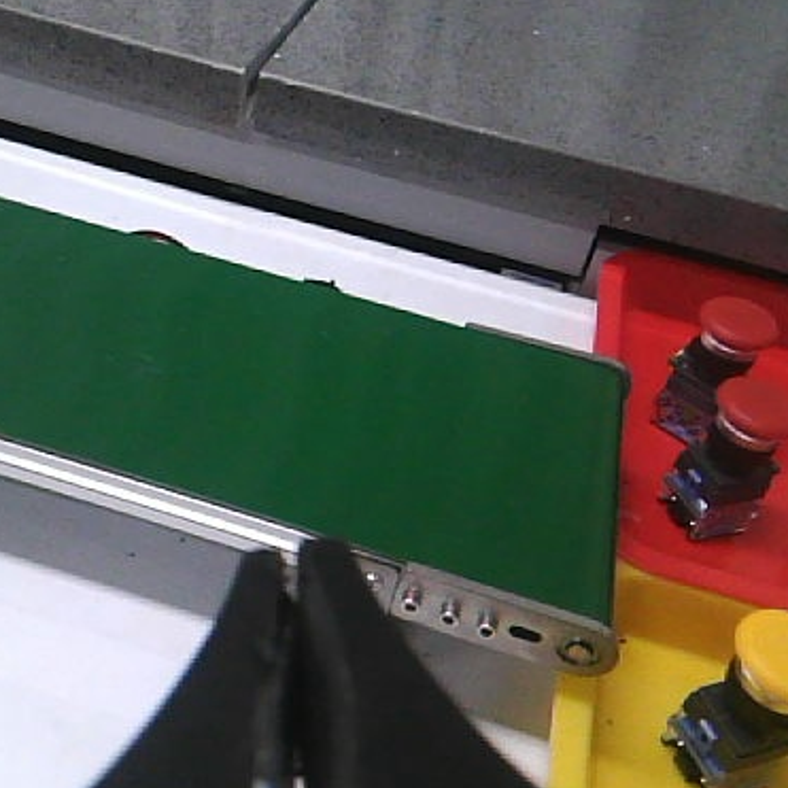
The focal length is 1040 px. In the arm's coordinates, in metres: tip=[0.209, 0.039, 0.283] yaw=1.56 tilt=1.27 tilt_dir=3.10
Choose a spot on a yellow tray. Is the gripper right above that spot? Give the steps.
Yellow tray: pixel (617, 778)
Going straight down, the gripper lands: below the image
Gap right in the image ≈ 0.146 m
Gap up in the image ≈ 0.144 m
Image right, in the arm's axes = (cos(yaw), sin(yaw)) = (cos(1.56), sin(1.56)) = (0.011, 1.000)
Image up, in the arm's axes = (-sin(yaw), cos(yaw)) = (-1.000, 0.011)
Move = gap right × image right + gap up × image up = 0.146 × (0.011, 1.000) + 0.144 × (-1.000, 0.011) = (-0.142, 0.148) m
New position = tip + move = (0.209, 0.039) + (-0.142, 0.148) = (0.067, 0.187) m
Distance to move = √((-0.142)² + 0.148²) = 0.205 m
Lined up (within 0.02 m)? 0.205 ≥ 0.02, so no
